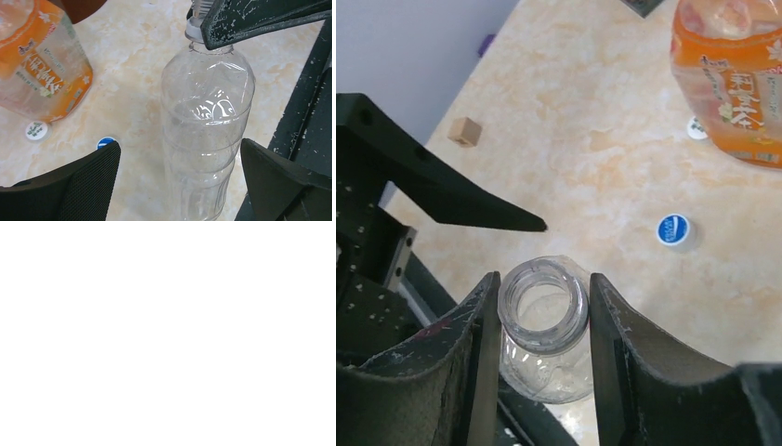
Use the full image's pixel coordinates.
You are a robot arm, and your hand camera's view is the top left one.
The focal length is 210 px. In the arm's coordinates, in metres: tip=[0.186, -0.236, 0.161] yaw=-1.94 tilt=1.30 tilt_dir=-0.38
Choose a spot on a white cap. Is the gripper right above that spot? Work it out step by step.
White cap: pixel (37, 130)
Where the gripper would land: (180, 143)
Gap right in the picture: about -0.192 m
Gap up in the picture: about 0.056 m
Picture right, in the arm's axes = (cos(yaw), sin(yaw)) = (cos(-1.94), sin(-1.94)) = (-0.361, -0.933)
Picture up, in the arm's axes = (-sin(yaw), cos(yaw)) = (0.933, -0.361)
Move = gap right * picture right + gap up * picture up = -0.192 * (-0.361, -0.933) + 0.056 * (0.933, -0.361) = (0.122, 0.159) m
Target = tip + move = (0.186, -0.236) + (0.122, 0.159) = (0.308, -0.077) m
Distance to move = sqrt(0.122^2 + 0.159^2) = 0.200 m
Lined up (within 0.02 m)? 0.200 >= 0.02, so no
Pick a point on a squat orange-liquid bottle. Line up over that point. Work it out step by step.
Squat orange-liquid bottle: pixel (29, 63)
Where the gripper would land: (180, 143)
Gap right in the picture: about -0.152 m
Gap up in the picture: about 0.091 m
Picture right, in the arm's axes = (cos(yaw), sin(yaw)) = (cos(-1.94), sin(-1.94)) = (-0.361, -0.933)
Picture up, in the arm's axes = (-sin(yaw), cos(yaw)) = (0.933, -0.361)
Move = gap right * picture right + gap up * picture up = -0.152 * (-0.361, -0.933) + 0.091 * (0.933, -0.361) = (0.140, 0.109) m
Target = tip + move = (0.186, -0.236) + (0.140, 0.109) = (0.326, -0.127) m
Distance to move = sqrt(0.140^2 + 0.109^2) = 0.177 m
Lined up before moving (within 0.02 m)? 0.177 >= 0.02, so no
